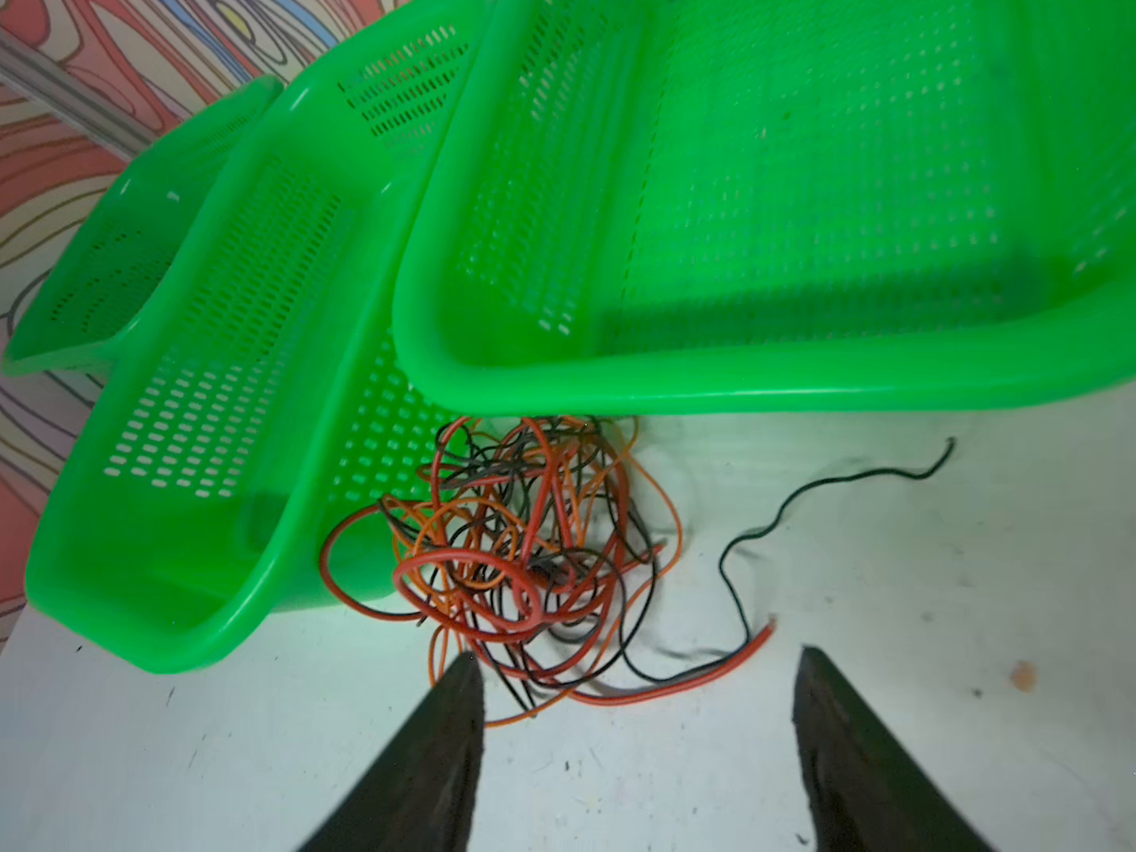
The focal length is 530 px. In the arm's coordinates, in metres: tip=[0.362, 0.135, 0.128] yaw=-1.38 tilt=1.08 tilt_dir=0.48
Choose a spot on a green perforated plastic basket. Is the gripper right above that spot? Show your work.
Green perforated plastic basket: pixel (261, 418)
Spot straight below the gripper: (783, 693)
Error right in the picture ~ -0.355 m
Error up in the picture ~ 0.173 m
Picture right, in the arm's axes = (cos(yaw), sin(yaw)) = (cos(-1.38), sin(-1.38)) = (0.190, -0.982)
Picture up, in the arm's axes = (-sin(yaw), cos(yaw)) = (0.982, 0.190)
Move = error right * picture right + error up * picture up = -0.355 * (0.190, -0.982) + 0.173 * (0.982, 0.190) = (0.102, 0.381) m
Goal = tip + move = (0.362, 0.135) + (0.102, 0.381) = (0.464, 0.516) m
Length of the move = sqrt(0.102**2 + 0.381**2) = 0.394 m
Lined up (within 0.02 m)? 0.394 >= 0.02, so no
